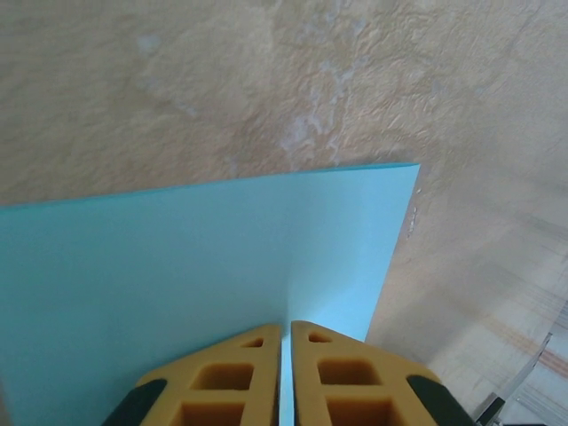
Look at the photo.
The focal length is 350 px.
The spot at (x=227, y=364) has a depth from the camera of 0.071 metres.
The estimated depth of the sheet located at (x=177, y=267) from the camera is 0.065 metres.
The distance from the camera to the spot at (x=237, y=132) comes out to 0.063 metres.
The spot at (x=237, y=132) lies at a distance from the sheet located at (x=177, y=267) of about 0.028 metres.
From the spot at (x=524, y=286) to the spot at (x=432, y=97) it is 0.268 metres.
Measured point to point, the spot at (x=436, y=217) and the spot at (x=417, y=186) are 0.025 metres apart.
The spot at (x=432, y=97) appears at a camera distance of 0.096 metres.
